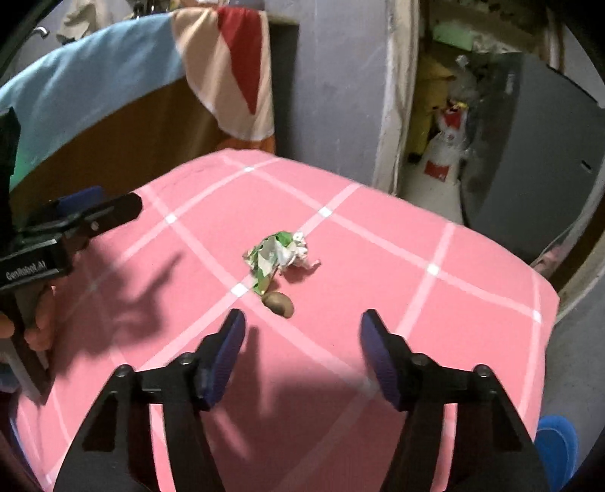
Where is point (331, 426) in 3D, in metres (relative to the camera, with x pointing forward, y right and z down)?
(0.095, 0.016, 0.090)

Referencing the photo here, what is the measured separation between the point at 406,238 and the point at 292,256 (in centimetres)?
10.5

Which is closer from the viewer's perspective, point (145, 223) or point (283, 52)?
point (145, 223)

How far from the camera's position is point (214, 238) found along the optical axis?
185mm

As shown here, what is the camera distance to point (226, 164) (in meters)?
0.255

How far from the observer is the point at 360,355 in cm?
12.3

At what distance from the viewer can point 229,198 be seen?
21.4cm

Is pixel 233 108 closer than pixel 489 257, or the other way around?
pixel 489 257

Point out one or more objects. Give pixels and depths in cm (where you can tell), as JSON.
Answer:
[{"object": "pink checked tablecloth", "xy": [378, 265], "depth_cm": 16.8}, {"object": "grey appliance", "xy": [537, 151]}, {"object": "small brown scrap", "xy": [278, 304], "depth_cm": 14.2}]

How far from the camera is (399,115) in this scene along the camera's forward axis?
40.9cm

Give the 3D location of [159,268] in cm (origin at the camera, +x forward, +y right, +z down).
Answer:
(16.3, -11.3, 1.4)

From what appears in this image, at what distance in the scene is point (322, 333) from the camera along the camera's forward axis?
0.441ft

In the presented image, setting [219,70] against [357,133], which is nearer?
[219,70]

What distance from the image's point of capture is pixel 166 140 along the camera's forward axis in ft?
0.894

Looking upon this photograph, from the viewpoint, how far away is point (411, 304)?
144mm

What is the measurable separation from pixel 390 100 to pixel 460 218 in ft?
2.743

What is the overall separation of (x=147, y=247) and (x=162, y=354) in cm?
10.1

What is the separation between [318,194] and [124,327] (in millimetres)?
206
